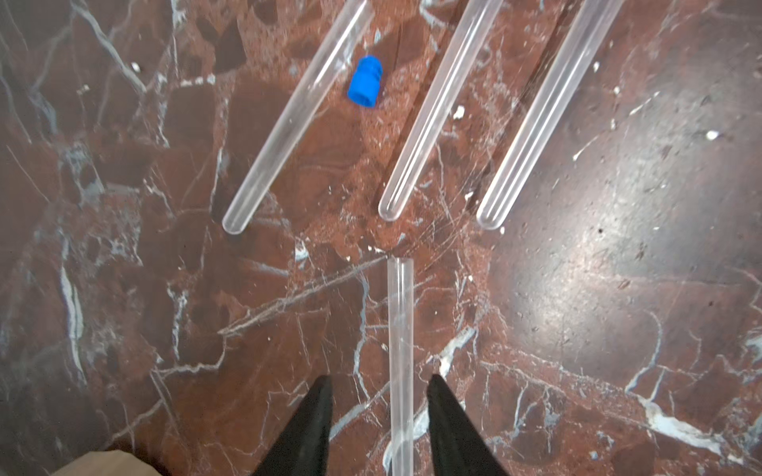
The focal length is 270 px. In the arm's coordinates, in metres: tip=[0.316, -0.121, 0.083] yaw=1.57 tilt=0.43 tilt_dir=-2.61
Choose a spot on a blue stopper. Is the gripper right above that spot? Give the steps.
Blue stopper: at (366, 80)
Spot straight below the gripper: (407, 311)
Gap right in the image ≈ -0.020 m
Gap up in the image ≈ 0.122 m
Image right, in the arm's axes = (cos(yaw), sin(yaw)) = (cos(1.57), sin(1.57)) = (0.001, 1.000)
Image up, in the arm's axes = (-sin(yaw), cos(yaw)) = (-1.000, 0.001)
Move = gap right × image right + gap up × image up = -0.020 × (0.001, 1.000) + 0.122 × (-1.000, 0.001) = (-0.122, -0.020) m
Target = tip + move = (0.316, -0.121) + (-0.122, -0.020) = (0.194, -0.141) m
Length of the move = √((-0.122)² + (-0.020)²) = 0.124 m
Lined up (within 0.02 m)? 0.124 ≥ 0.02, so no
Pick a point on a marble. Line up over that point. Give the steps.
Marble: at (588, 314)
Spot straight below the gripper: (407, 311)
Gap right in the image ≈ 0.098 m
Gap up in the image ≈ 0.005 m
Image right, in the arm's axes = (cos(yaw), sin(yaw)) = (cos(1.57), sin(1.57)) = (0.001, 1.000)
Image up, in the arm's axes = (-sin(yaw), cos(yaw)) = (-1.000, 0.001)
Move = gap right × image right + gap up × image up = 0.098 × (0.001, 1.000) + 0.005 × (-1.000, 0.001) = (-0.005, 0.098) m
Target = tip + move = (0.316, -0.121) + (-0.005, 0.098) = (0.311, -0.023) m
Length of the move = √((-0.005)² + 0.098²) = 0.098 m
Lined up to begin with (within 0.02 m)? 0.098 ≥ 0.02, so no
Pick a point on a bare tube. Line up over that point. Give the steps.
Bare tube: at (596, 15)
Spot straight below the gripper: (407, 311)
Gap right in the image ≈ 0.090 m
Gap up in the image ≈ 0.143 m
Image right, in the arm's axes = (cos(yaw), sin(yaw)) = (cos(1.57), sin(1.57)) = (0.001, 1.000)
Image up, in the arm's axes = (-sin(yaw), cos(yaw)) = (-1.000, 0.001)
Move = gap right × image right + gap up × image up = 0.090 × (0.001, 1.000) + 0.143 × (-1.000, 0.001) = (-0.143, 0.090) m
Target = tip + move = (0.316, -0.121) + (-0.143, 0.090) = (0.173, -0.031) m
Length of the move = √((-0.143)² + 0.090²) = 0.169 m
Lined up to begin with (within 0.02 m)? 0.169 ≥ 0.02, so no
